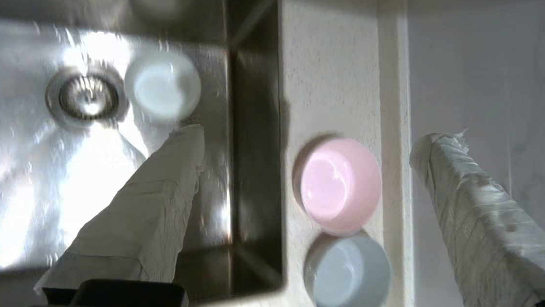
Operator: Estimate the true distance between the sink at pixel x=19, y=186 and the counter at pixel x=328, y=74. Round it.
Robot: Just about 49 centimetres.
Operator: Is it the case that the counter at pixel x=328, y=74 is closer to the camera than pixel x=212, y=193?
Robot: yes
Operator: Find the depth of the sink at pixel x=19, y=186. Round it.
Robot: 48 centimetres from the camera.
